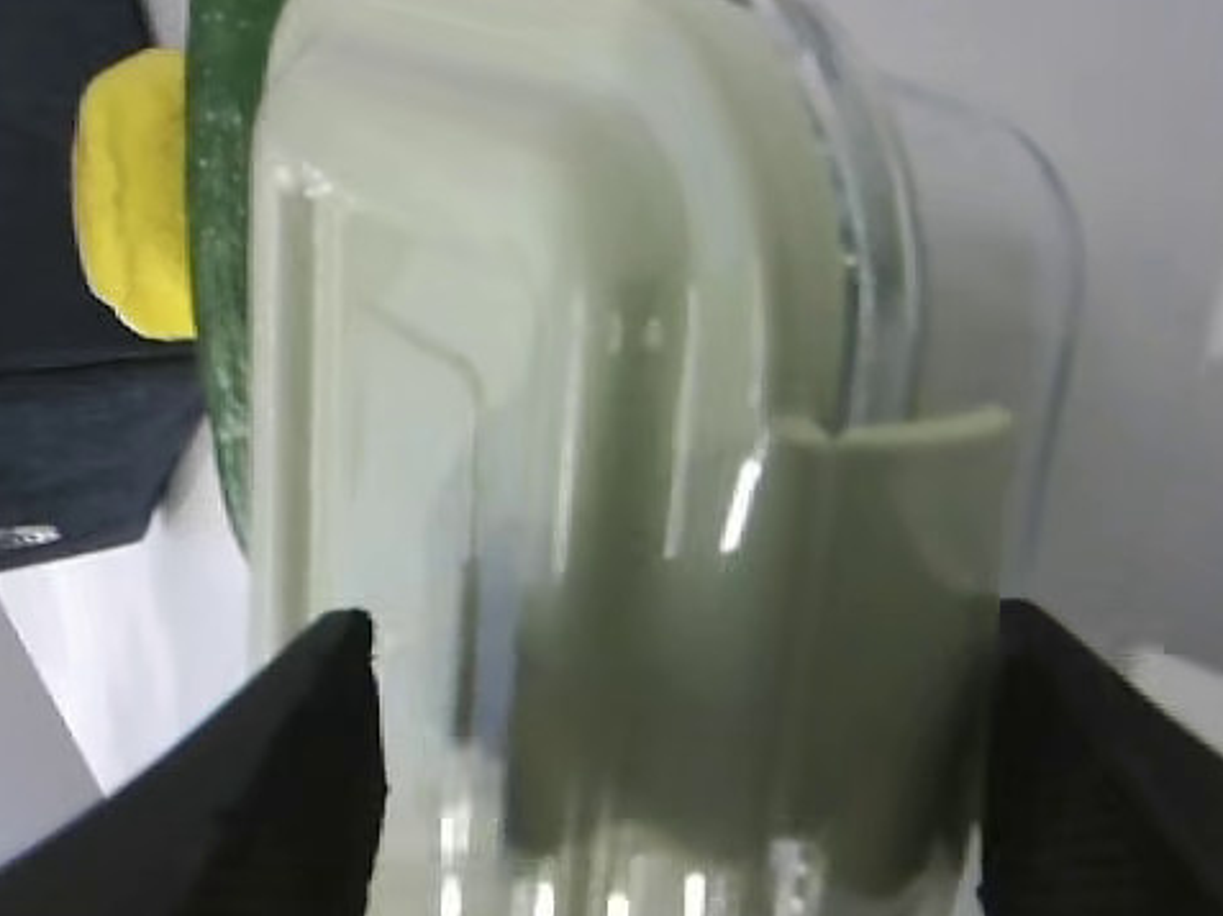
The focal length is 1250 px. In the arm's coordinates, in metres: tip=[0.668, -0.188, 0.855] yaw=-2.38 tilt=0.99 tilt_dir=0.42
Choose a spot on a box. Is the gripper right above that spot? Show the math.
Box: pixel (621, 499)
Spot straight below the gripper: (665, 666)
Gap right in the image ≈ 0.013 m, ignoring height (the point only appears left of the landing spot because of the viewpoint)
Gap up in the image ≈ 0.021 m
Image right, in the arm's axes = (cos(yaw), sin(yaw)) = (cos(-2.38), sin(-2.38)) = (-0.724, -0.690)
Image up, in the arm's axes = (-sin(yaw), cos(yaw)) = (0.690, -0.724)
Move = gap right * image right + gap up * image up = 0.013 * (-0.724, -0.690) + 0.021 * (0.690, -0.724) = (0.005, -0.024) m
New position = tip + move = (0.668, -0.188) + (0.005, -0.024) = (0.673, -0.212) m
Distance to move = sqrt(0.005^2 + (-0.024)^2) = 0.025 m
Lined up (within 0.02 m)? 0.025 >= 0.02, so no
